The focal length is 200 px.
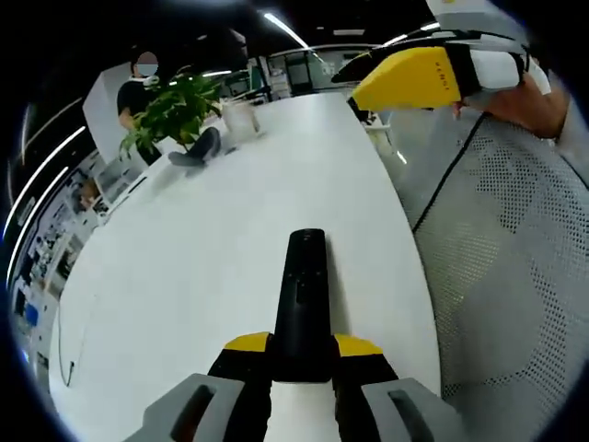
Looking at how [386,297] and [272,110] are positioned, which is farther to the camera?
[272,110]

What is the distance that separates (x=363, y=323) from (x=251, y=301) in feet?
0.353

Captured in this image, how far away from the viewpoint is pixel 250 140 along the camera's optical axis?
53.0 cm

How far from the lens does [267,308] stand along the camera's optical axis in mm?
171

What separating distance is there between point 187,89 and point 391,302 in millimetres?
687

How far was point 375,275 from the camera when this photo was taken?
0.571 feet

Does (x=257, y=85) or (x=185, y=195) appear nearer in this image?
(x=185, y=195)

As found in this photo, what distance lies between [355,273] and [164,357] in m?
0.230

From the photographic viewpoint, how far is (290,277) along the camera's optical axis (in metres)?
0.136

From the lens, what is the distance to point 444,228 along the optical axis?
170 millimetres

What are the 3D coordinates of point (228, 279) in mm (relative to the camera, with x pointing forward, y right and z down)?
(202, -84, 50)

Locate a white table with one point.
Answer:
(184, 277)

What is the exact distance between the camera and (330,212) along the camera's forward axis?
9.61 inches

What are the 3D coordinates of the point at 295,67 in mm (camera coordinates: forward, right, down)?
(3709, -220, -4387)

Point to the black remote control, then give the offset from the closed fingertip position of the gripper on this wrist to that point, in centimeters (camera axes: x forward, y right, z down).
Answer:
(302, 303), offset (-0.7, 0.1, -0.8)

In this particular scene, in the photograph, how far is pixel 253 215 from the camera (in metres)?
0.270

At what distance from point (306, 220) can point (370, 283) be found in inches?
4.39

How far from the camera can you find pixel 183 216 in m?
0.314

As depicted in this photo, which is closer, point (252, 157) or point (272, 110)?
point (252, 157)
